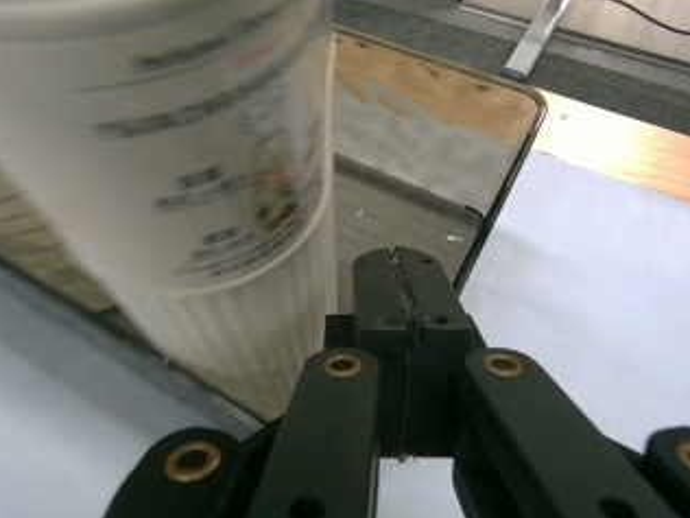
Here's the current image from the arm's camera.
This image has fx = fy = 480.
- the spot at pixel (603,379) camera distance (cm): 19.7
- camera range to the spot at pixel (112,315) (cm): 20.9
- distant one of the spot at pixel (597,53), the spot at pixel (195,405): spot at pixel (597,53)
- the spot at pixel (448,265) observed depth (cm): 22.6
